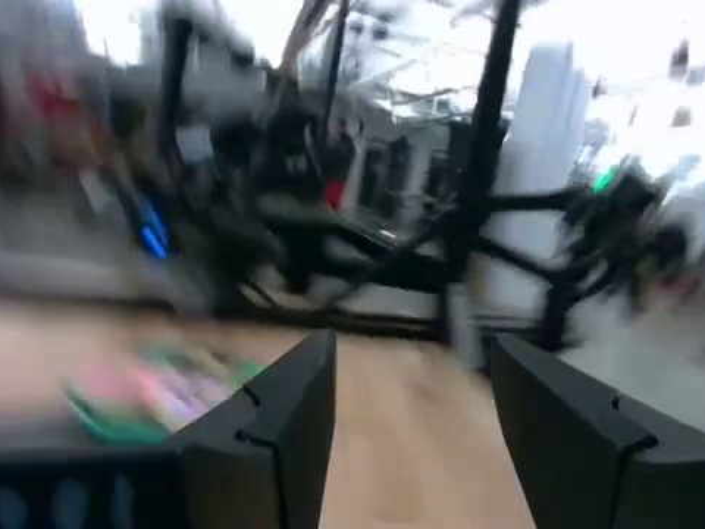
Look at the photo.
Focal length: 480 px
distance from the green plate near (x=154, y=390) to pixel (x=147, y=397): 12 millimeters
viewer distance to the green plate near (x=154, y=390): 423 millimeters
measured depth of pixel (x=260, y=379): 79 millimeters
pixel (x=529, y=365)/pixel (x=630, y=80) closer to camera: pixel (x=529, y=365)
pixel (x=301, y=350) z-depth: 94 millimeters
